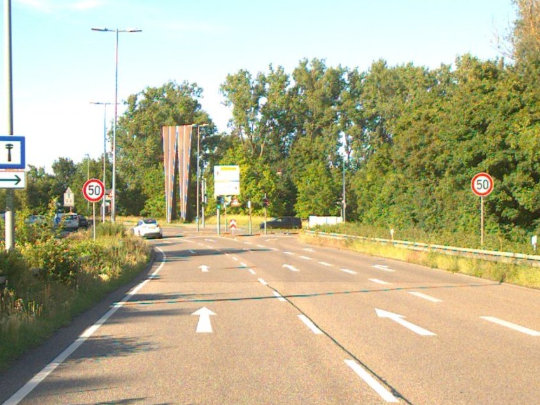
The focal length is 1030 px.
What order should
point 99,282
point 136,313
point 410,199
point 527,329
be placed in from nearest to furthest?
1. point 527,329
2. point 136,313
3. point 99,282
4. point 410,199

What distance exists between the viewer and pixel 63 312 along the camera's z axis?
16.6m

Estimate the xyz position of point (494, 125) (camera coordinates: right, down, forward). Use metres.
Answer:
(10.14, -3.34, 47.19)

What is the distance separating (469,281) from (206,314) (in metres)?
13.8

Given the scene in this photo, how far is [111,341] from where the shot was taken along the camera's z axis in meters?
13.8

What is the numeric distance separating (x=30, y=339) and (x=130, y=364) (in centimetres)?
207

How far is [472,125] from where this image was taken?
167 ft

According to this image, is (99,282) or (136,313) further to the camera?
(99,282)

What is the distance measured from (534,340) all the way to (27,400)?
815 cm

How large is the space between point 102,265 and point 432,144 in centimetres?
2919

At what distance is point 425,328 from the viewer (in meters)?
16.3

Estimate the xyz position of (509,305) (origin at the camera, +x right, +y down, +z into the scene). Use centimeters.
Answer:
(487, 201, 2117)

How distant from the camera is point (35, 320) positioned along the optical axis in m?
14.5

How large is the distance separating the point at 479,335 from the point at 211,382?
6.14m

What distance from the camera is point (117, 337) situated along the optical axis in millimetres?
14259

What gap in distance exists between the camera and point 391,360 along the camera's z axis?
40.2ft

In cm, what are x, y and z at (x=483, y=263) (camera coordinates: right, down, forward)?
(665, 184, 3249)

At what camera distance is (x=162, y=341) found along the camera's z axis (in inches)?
549

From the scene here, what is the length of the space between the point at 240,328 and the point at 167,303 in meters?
5.10

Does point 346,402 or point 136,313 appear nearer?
point 346,402

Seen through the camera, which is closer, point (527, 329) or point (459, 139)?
point (527, 329)

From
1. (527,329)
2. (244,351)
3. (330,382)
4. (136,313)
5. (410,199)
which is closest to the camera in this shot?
(330,382)

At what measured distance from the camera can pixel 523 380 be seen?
10.8 m
